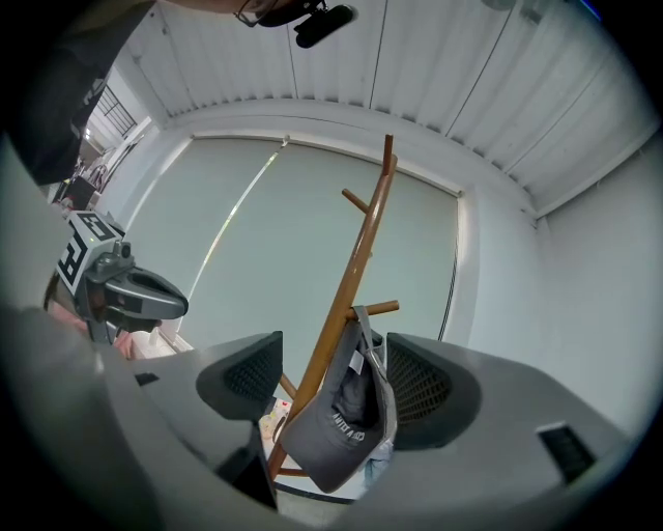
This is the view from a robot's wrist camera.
In this image, the depth of the coat stand located at <357, 260> is roughly 285 mm.
Measured point to point, the spot at <294, 331> and the coat stand located at <357, 260> are 853 mm apart.
The distance between the lens and the spot at <209, 319> is 938 mm.
The camera sees the spot at <420, 317> at a depth of 977 mm.
The real-world distance between the spot at <420, 317> and the spot at <334, 273> is approximately 685 mm.
From the viewpoint of this photo, the spot at <254, 143> is 1479 mm away.
From the look of it, the spot at <232, 222> is 1163 mm from the camera.
The nearer to the camera, of the spot at <439, 195> and the spot at <294, 331>, is the spot at <294, 331>.
